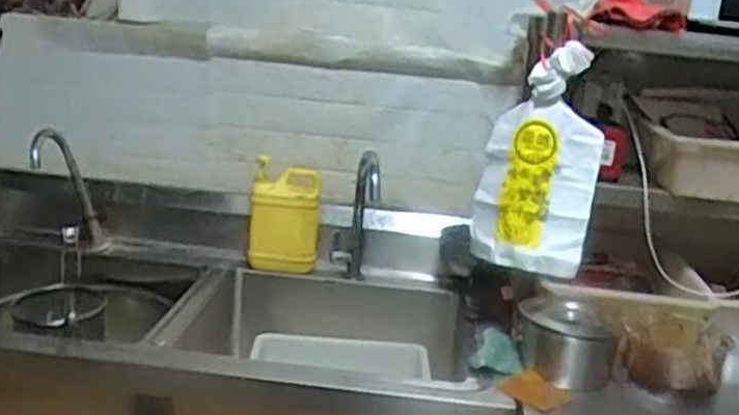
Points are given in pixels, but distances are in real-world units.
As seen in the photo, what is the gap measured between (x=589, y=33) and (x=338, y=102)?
2.069 feet

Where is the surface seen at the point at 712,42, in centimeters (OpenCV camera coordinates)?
(61.4, -29.6, 134.6)

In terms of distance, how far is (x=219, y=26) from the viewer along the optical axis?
1.577 metres

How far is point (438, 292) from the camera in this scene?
1.742m

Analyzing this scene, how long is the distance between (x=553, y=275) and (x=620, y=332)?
17.7 centimetres

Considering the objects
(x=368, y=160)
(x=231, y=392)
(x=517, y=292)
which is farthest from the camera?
(x=368, y=160)

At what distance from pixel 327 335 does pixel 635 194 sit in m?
0.752

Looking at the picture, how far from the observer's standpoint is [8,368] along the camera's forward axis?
4.277ft

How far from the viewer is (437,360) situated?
5.781 ft

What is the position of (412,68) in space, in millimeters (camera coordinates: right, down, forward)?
(101, -323, 1785)

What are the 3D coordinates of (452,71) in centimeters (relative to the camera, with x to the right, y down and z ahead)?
(19.1, -31.6, 176.7)

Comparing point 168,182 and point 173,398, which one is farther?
point 168,182

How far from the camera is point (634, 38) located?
53.88 inches

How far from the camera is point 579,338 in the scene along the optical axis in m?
1.287

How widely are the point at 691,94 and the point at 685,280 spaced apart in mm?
470

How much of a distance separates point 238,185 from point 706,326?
1015 millimetres

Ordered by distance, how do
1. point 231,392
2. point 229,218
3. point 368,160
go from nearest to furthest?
1. point 231,392
2. point 368,160
3. point 229,218

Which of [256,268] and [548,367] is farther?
[256,268]

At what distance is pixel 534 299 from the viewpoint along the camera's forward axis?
138.6 centimetres

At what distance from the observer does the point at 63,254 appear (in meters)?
1.668

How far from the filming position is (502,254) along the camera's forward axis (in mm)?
1404

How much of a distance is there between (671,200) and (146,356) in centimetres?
101.7
